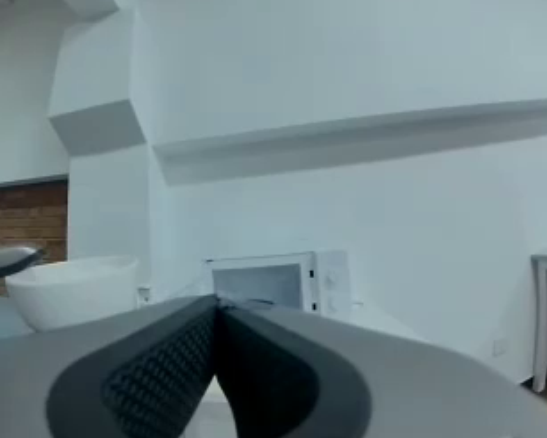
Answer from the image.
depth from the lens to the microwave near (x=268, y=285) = 86.1 cm
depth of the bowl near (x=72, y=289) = 12.8 cm
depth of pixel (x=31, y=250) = 14.3 cm
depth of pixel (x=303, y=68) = 101.6 cm
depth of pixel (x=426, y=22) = 104.6 cm
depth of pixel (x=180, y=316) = 9.3 cm
